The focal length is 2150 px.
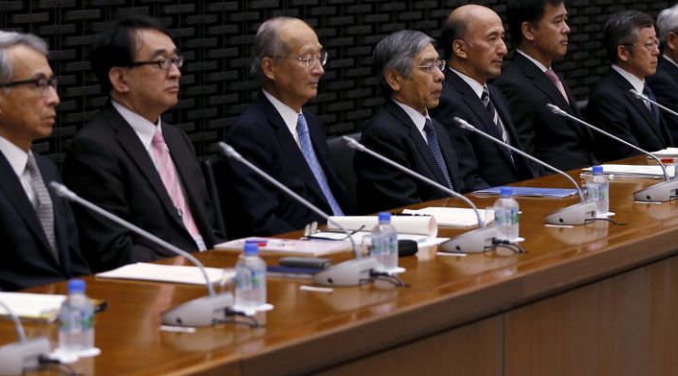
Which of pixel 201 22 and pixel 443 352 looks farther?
pixel 201 22

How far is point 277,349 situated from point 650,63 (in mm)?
7045

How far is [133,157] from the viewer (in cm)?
690

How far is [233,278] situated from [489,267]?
2.99 feet

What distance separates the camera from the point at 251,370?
4209mm

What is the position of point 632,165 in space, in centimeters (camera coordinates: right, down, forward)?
(123, -9, 902)

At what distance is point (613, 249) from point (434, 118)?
10.9ft

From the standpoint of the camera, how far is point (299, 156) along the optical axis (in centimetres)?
798

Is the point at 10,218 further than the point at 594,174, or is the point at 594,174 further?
the point at 594,174

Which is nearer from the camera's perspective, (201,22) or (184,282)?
(184,282)

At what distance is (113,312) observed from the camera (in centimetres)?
488

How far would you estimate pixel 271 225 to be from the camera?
764 centimetres

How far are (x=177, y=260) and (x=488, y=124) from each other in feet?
11.8

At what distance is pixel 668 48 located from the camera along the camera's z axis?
1221 cm

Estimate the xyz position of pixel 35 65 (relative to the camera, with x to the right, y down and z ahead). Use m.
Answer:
(-0.88, -0.35, 6.22)

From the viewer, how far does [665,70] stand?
1205 cm

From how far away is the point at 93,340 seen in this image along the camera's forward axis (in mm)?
4394

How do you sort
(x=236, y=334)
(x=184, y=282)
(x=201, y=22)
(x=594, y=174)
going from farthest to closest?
(x=201, y=22)
(x=594, y=174)
(x=184, y=282)
(x=236, y=334)

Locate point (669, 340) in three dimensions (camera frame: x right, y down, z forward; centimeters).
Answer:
(105, 48, 680)

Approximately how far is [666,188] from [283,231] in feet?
4.48

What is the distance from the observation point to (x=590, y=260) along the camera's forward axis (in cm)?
595

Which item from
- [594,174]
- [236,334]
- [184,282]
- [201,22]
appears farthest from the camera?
[201,22]

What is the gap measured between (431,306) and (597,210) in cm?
207
